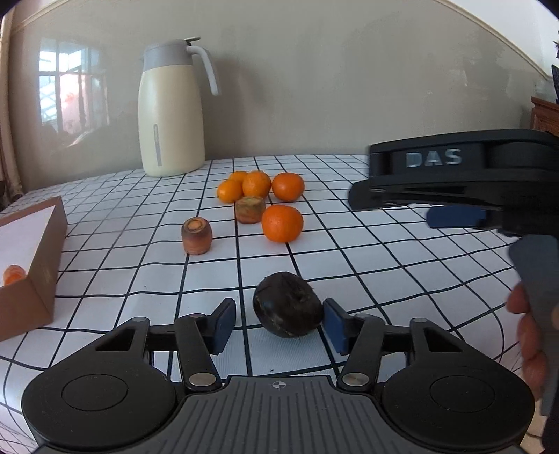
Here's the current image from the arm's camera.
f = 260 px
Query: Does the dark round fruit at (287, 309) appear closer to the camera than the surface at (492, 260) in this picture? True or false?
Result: true
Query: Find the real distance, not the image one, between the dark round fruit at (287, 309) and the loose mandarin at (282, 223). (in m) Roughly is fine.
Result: approximately 0.12 meters
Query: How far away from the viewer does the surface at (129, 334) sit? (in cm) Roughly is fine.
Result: approximately 8 centimeters
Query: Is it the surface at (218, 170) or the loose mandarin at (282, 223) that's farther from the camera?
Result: the surface at (218, 170)
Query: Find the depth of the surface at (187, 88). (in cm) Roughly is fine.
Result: approximately 40 centimeters
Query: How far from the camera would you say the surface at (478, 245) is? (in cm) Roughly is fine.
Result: approximately 24 centimeters
